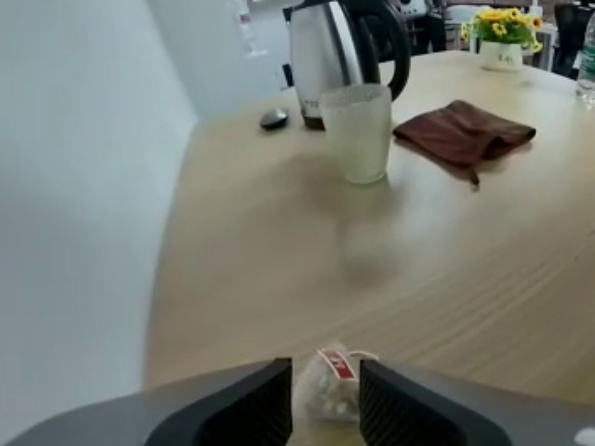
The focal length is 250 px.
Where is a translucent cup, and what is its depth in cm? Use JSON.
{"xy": [355, 132], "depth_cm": 25.4}
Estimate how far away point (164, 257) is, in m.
0.281
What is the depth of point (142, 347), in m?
0.200
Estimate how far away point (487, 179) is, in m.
0.252
